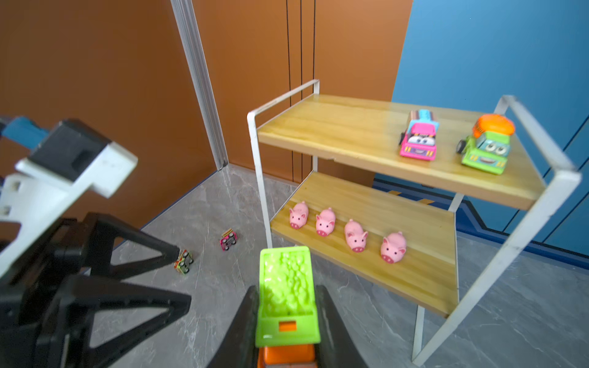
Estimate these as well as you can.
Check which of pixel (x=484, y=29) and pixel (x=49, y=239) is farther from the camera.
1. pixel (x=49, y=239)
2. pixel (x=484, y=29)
2
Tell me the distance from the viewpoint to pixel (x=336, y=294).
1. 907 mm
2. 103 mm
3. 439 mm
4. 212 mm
3
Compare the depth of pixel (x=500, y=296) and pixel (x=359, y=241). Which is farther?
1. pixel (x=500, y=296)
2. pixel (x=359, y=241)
1
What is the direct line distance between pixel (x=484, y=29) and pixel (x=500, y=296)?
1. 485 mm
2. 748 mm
1
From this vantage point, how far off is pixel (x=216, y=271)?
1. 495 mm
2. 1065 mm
1
